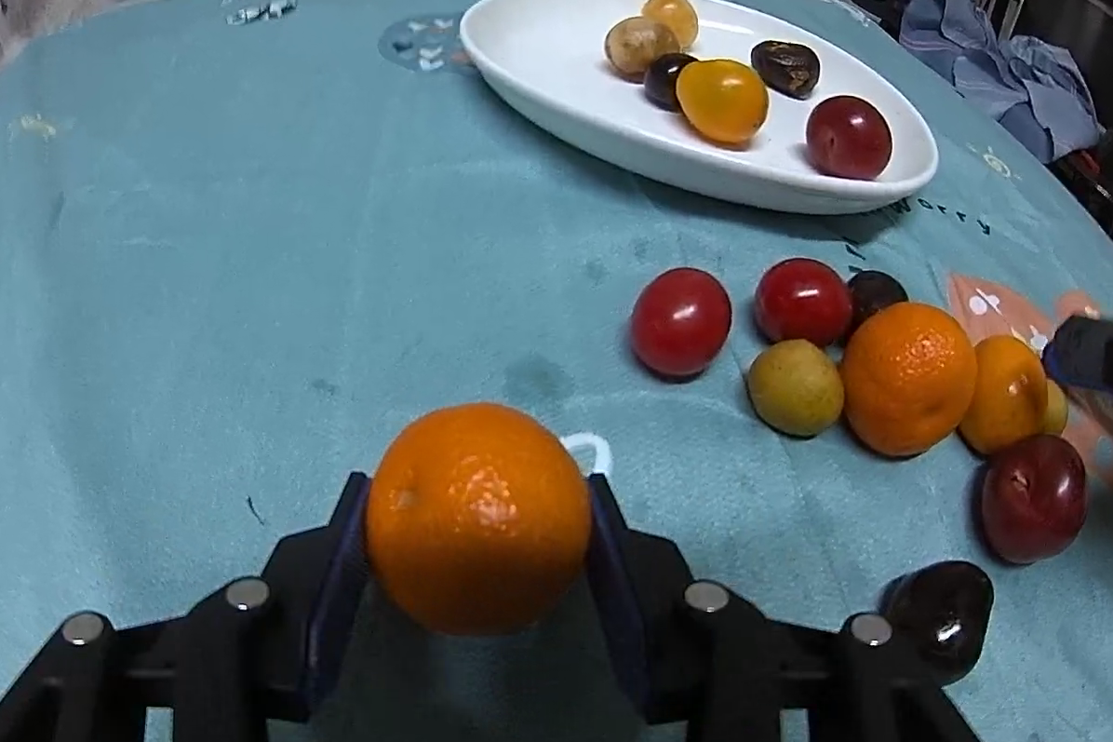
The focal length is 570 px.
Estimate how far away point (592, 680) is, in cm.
10.3
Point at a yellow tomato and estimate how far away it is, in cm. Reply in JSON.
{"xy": [722, 101], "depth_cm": 21.3}
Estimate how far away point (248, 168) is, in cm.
21.9
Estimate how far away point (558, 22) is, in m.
0.305
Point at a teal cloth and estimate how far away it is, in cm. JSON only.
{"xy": [150, 273], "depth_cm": 17.8}
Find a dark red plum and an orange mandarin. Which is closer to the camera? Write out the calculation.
Dark red plum: pixel (850, 135), depth ≈ 19.7 cm
Orange mandarin: pixel (480, 517), depth ≈ 9.1 cm
Compare the depths: 9.1 < 19.7
Closer to the camera: orange mandarin
